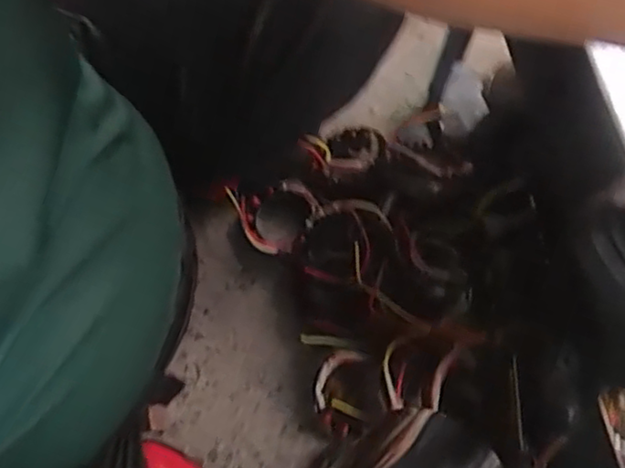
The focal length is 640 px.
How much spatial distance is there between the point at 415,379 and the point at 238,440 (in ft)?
0.898

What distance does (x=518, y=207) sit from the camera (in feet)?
2.898

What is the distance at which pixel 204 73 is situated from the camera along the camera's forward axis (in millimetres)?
584

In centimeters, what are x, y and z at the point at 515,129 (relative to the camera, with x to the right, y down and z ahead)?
(25.4, -13.1, 80.3)

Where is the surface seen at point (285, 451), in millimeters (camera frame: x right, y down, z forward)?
(-36, 288, 852)

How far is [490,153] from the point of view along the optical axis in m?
0.810

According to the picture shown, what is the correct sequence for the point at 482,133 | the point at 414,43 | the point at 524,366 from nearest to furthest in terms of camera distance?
the point at 524,366, the point at 482,133, the point at 414,43

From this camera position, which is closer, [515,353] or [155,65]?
[155,65]

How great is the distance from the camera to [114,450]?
471 millimetres

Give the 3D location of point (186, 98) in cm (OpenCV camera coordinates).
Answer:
(-11.6, -12.5, 59.2)

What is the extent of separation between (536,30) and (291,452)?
657mm

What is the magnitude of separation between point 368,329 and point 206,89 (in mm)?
393

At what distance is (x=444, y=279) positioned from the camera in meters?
0.750

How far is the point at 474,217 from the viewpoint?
30.25 inches

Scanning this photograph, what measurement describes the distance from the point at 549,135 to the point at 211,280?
1.599 feet

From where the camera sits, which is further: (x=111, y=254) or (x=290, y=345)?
(x=290, y=345)

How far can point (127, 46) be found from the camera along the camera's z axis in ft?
1.792

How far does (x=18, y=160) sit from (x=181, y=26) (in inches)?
10.88

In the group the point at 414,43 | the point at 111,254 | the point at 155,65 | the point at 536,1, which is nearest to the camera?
the point at 536,1

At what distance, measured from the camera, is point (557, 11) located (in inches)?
13.12

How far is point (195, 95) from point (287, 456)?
498 millimetres

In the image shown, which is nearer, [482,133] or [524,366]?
[524,366]

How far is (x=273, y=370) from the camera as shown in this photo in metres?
0.882
